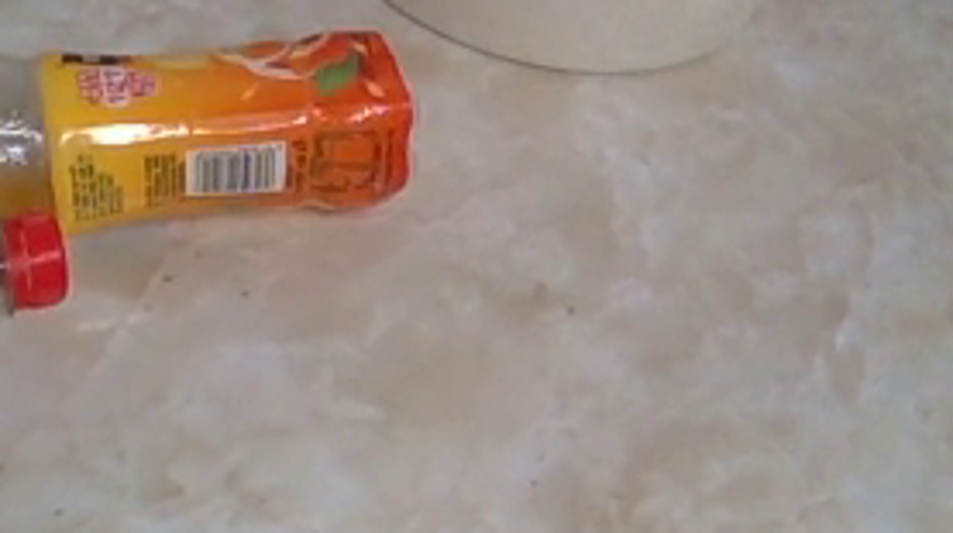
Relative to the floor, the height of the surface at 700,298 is 0.0 cm.
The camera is 36.7 cm above the floor.
